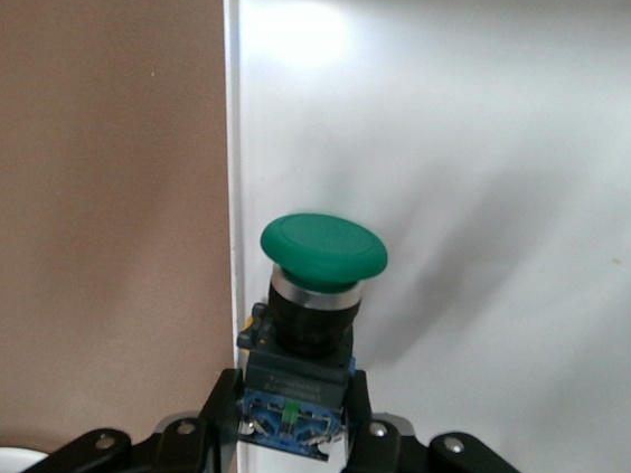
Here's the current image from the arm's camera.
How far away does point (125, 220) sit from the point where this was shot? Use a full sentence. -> In this image, the depth of point (125, 220) is roughly 24.3 cm.
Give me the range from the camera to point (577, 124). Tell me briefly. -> The camera depth at point (577, 124) is 16.0 cm.
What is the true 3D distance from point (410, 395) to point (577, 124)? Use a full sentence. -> Measured in 3D, the distance from point (410, 395) to point (577, 124) is 13.7 cm.
